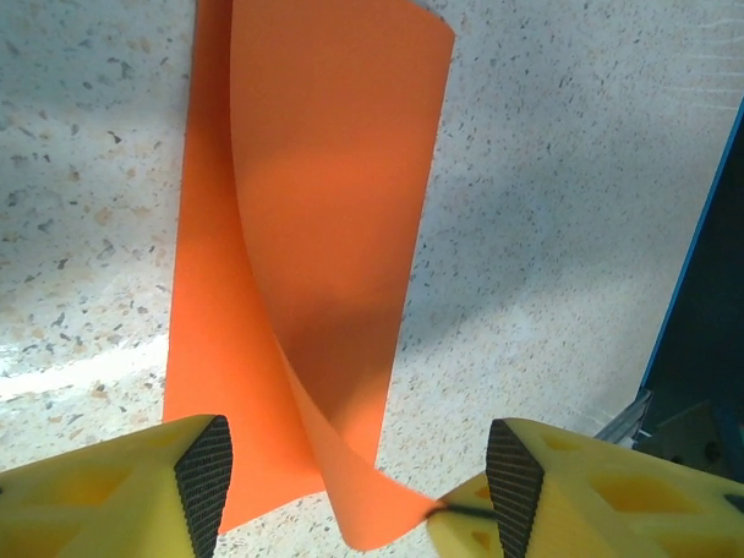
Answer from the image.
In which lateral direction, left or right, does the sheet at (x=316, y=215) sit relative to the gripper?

left

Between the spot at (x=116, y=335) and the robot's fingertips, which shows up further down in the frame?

the robot's fingertips

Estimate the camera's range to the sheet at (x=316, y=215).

0.157 m

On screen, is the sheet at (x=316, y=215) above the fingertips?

yes

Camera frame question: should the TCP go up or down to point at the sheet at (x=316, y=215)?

up

